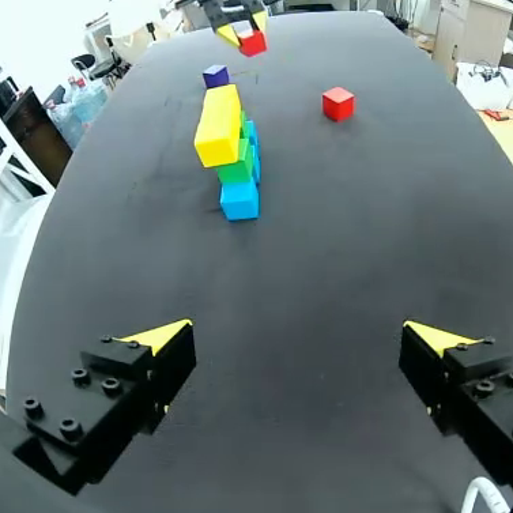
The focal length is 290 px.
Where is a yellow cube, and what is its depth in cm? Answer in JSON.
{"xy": [218, 132], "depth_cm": 22.7}
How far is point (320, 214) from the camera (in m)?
0.28
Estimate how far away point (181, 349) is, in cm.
8.9
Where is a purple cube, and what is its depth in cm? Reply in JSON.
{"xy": [215, 75], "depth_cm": 41.4}
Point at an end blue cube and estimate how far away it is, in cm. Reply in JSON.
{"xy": [238, 197], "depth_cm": 26.1}
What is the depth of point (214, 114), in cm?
24.3
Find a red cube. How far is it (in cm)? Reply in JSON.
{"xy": [339, 102], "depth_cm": 33.5}
